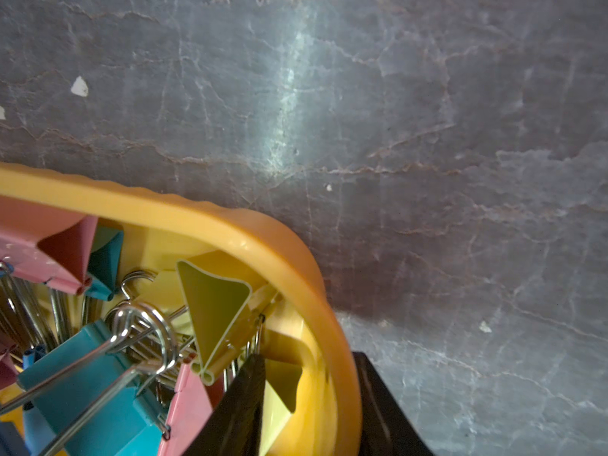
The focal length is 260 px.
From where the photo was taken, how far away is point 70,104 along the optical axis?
12.5 centimetres

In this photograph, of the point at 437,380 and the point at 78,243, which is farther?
the point at 437,380

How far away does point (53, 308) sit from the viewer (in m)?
0.14

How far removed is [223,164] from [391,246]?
0.09m

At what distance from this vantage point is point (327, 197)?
119mm

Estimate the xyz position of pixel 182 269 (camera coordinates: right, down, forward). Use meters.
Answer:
(-0.036, 0.012, 0.076)

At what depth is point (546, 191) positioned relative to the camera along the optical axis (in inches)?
4.21

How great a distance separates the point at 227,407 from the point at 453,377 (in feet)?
0.37

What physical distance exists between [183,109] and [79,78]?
5.5cm

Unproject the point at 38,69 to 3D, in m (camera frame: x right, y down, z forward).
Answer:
(-0.130, -0.073, 0.124)

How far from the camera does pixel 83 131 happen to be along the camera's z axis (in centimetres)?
12.7

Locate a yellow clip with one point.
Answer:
(215, 307)

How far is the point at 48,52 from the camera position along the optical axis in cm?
12.2

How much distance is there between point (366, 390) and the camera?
7.8 centimetres

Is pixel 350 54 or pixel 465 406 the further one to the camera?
pixel 465 406

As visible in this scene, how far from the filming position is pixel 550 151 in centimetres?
10.4

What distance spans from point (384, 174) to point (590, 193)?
0.272ft
